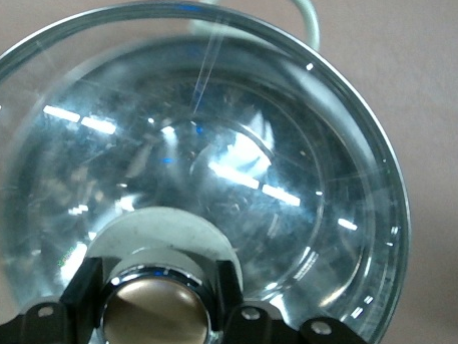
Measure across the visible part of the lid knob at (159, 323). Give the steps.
Real size ≈ 3.9 cm
Edge pixels: (103, 327), (209, 321)
Apparent size = √((209 - 103)² + (327 - 321)²) = 106 px
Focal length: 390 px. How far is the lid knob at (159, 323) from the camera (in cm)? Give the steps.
Distance = focal length × real size / apparent size = 390 × 3.9 / 106 = 14.3 cm
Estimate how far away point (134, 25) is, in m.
0.192
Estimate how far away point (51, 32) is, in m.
0.188
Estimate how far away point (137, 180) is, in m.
0.227
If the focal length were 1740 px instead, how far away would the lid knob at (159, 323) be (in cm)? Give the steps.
Distance = focal length × real size / apparent size = 1740 × 3.9 / 106 = 64.0 cm
